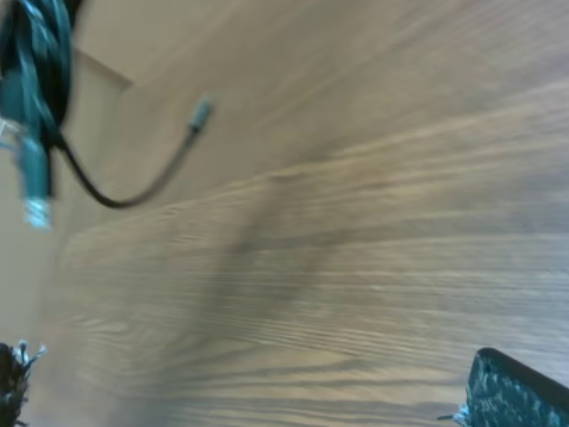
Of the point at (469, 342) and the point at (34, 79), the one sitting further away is the point at (469, 342).
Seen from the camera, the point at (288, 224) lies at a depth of 40 cm.
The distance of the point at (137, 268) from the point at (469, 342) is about 46 cm.
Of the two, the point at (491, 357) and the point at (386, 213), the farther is the point at (386, 213).
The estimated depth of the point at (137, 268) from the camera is 60 cm.
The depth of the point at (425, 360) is 26 cm.
